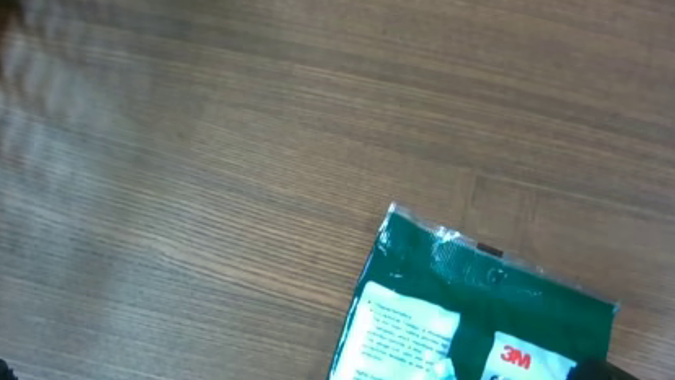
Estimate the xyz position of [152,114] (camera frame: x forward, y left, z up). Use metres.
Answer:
(0.303, 0.108, 0.044)

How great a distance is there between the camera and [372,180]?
12.09 inches

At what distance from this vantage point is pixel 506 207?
0.312 metres

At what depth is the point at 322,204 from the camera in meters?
0.300

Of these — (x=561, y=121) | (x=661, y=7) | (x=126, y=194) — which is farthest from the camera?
(x=661, y=7)

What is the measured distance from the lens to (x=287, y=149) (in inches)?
12.07

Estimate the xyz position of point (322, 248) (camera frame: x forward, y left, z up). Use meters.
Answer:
(0.293, 0.009, -0.033)

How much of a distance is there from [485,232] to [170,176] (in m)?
0.181

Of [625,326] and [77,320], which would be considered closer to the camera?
[77,320]

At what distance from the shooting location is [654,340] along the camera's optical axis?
301mm

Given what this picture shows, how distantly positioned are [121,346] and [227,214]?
0.293 ft

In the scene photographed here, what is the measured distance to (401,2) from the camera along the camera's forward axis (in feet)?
1.118

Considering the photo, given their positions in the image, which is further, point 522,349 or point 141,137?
point 141,137

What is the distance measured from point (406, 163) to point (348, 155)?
3.4 centimetres

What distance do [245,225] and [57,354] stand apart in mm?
119

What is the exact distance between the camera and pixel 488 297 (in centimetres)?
28.7

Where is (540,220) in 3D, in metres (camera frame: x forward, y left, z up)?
(0.312, -0.116, -0.018)

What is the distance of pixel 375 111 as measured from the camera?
31.9 cm

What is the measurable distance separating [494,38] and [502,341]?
0.185m

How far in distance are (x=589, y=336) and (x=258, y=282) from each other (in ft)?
0.592

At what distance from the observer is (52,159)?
0.949 ft

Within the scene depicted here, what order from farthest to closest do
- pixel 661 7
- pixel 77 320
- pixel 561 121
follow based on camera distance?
1. pixel 661 7
2. pixel 561 121
3. pixel 77 320
